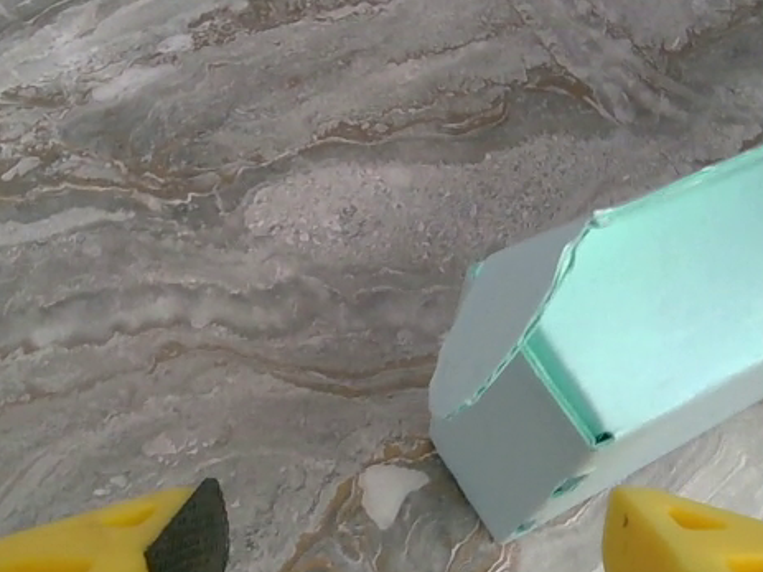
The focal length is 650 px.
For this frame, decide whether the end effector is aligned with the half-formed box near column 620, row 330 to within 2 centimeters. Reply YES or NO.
NO.
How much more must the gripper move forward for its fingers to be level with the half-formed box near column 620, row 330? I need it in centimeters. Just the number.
3.2
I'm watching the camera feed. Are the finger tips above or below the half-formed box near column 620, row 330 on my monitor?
Below.
